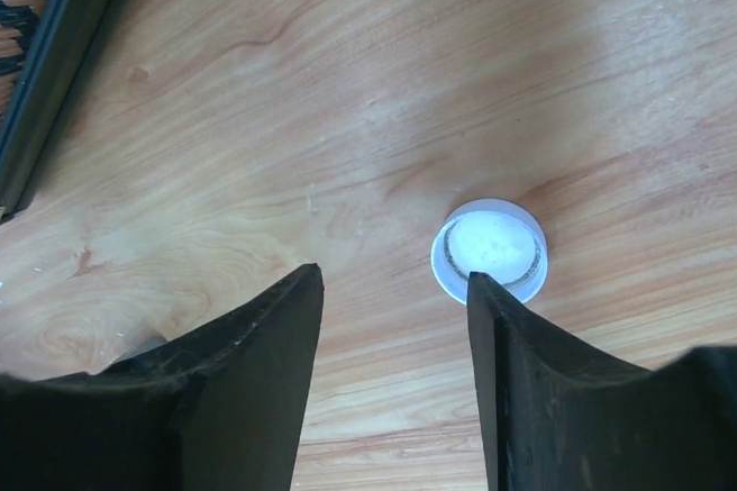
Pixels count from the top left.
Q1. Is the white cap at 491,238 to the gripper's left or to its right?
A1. Relative to the gripper, the white cap at 491,238 is on the right.

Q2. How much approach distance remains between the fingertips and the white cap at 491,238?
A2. The approach-axis offset between the TCP and the white cap at 491,238 is 23 millimetres.

